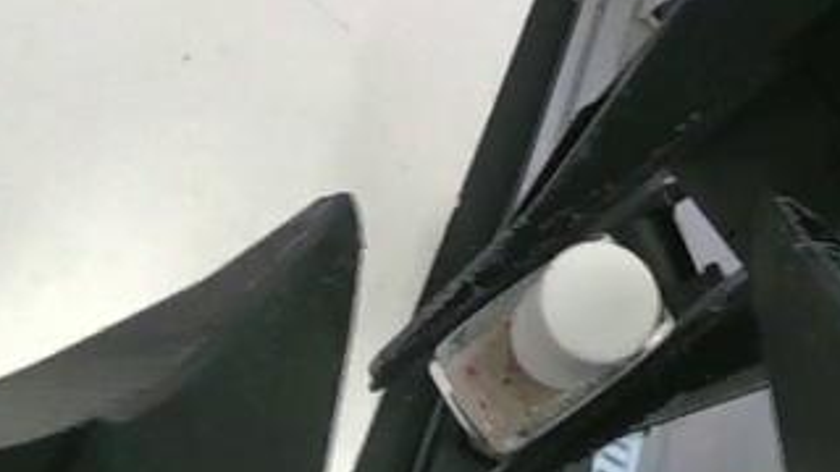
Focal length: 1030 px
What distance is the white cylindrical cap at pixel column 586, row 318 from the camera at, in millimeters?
136 mm

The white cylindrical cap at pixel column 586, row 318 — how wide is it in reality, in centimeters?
1.6 cm

